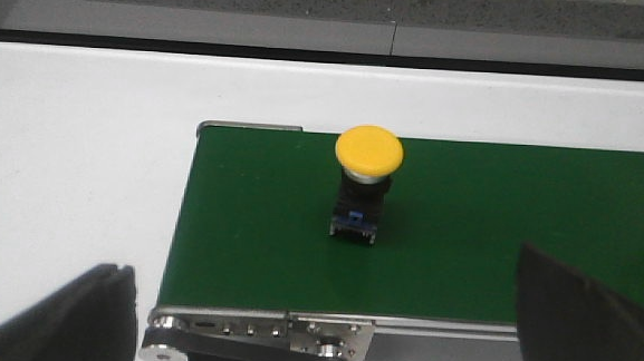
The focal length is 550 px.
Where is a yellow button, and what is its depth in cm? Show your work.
Position in the image: (369, 150)
Edge pixels: (336, 143), (402, 157)
Size in the image = sqrt((402 - 336)^2 + (157 - 143)^2) = 67 px
Real size ≈ 3.8 cm
Distance = focal length * real size / size in the image = 550 * 3.8 / 67 = 31.2 cm
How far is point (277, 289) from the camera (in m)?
0.327
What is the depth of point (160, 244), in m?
0.423
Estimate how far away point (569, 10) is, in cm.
51.5
